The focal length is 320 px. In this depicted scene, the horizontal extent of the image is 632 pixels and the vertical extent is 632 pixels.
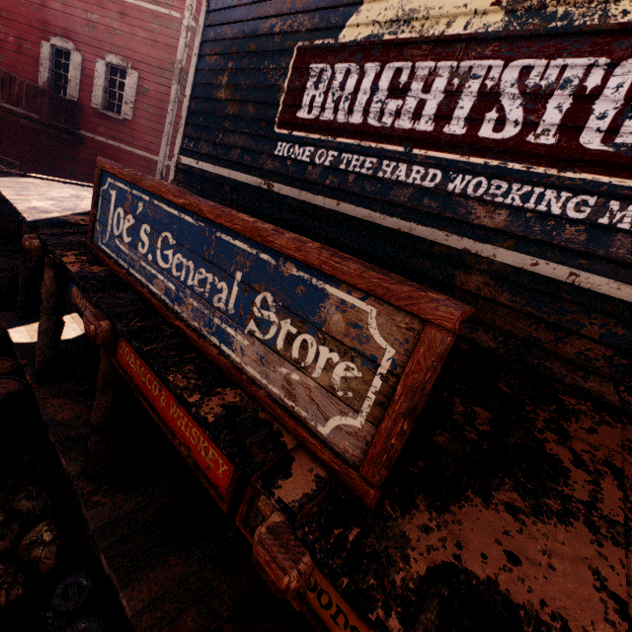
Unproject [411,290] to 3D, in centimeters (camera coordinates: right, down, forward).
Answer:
(35, -9, 116)

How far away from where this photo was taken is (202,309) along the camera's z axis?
6.63ft

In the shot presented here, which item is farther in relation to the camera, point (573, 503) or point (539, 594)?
point (573, 503)

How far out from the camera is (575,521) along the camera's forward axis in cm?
139

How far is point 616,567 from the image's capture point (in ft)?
4.09

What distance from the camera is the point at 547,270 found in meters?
2.53

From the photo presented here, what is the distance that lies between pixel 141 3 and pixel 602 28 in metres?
12.4

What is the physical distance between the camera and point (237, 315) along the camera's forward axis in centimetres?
181

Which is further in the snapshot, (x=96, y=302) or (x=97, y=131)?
(x=97, y=131)

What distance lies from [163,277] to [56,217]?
2.78 meters

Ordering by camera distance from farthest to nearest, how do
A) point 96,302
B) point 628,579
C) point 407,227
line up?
point 407,227, point 96,302, point 628,579

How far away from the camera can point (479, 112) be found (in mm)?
2809

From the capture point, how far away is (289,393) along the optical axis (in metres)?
1.58

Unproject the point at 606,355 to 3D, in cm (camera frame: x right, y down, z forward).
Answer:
(215, 29, 233)

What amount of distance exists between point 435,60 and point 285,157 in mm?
1987

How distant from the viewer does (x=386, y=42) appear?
131 inches

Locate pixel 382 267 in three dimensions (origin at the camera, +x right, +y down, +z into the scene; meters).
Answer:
(0.72, -0.53, 3.41)

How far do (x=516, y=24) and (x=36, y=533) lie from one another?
6.94m

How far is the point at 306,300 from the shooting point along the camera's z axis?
1.50 m

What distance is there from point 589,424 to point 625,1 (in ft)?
9.74

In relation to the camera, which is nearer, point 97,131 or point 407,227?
point 407,227

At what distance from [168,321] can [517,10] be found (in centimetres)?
378

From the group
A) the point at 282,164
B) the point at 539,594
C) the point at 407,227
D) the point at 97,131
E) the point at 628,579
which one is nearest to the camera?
the point at 539,594
